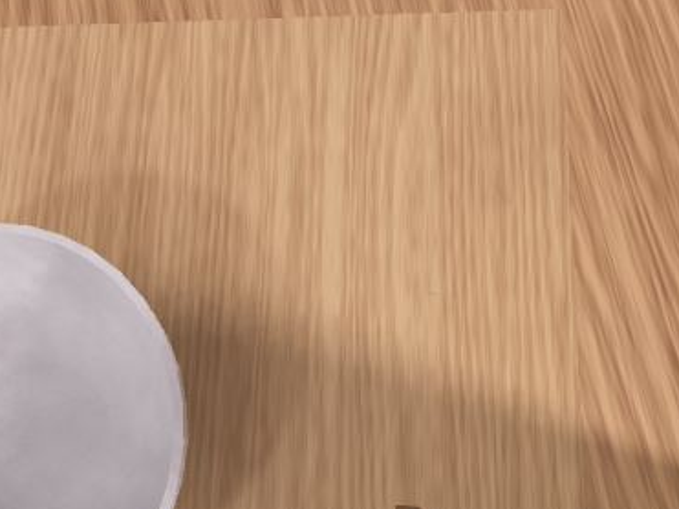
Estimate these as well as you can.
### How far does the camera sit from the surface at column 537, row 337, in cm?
about 25.6 cm

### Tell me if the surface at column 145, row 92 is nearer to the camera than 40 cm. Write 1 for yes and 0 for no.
1

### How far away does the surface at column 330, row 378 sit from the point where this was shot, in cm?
about 25.7 cm

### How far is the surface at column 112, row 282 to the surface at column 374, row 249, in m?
about 0.095 m

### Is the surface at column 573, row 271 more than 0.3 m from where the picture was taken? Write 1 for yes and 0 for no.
0

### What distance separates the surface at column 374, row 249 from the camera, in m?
about 0.267 m

